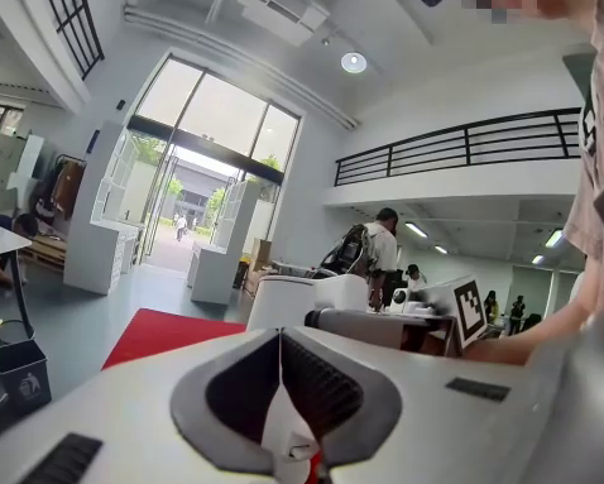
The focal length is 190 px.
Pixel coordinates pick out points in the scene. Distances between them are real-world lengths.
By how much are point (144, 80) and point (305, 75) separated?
3.081 metres

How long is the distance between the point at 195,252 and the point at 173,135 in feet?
6.917

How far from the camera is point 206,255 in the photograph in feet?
6.818

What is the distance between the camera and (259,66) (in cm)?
271.7

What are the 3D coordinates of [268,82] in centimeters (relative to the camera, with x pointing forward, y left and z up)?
(310.0, 57.5, 321.8)

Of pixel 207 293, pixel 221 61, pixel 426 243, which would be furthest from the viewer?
pixel 426 243

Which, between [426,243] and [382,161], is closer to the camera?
[382,161]

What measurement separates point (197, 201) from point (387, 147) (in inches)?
144.77

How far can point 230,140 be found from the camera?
3104 mm

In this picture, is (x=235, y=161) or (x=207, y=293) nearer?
(x=207, y=293)

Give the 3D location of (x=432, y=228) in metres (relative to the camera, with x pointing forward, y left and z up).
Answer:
(4.113, -3.064, 0.300)

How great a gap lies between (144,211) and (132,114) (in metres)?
1.672

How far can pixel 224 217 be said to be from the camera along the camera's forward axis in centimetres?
268.6

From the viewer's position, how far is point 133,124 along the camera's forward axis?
2060 mm

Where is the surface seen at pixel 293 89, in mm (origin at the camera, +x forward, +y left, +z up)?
(3257, 75, 3125)

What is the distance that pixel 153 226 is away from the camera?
2.632 meters

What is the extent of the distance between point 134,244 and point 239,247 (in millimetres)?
1554

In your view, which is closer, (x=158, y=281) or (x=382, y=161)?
(x=158, y=281)

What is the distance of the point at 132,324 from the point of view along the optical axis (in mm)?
338

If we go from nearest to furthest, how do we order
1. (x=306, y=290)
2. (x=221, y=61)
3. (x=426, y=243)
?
1. (x=306, y=290)
2. (x=221, y=61)
3. (x=426, y=243)

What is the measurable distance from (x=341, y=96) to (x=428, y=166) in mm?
2709

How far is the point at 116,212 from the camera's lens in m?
1.781

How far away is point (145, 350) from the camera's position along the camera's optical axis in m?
0.283
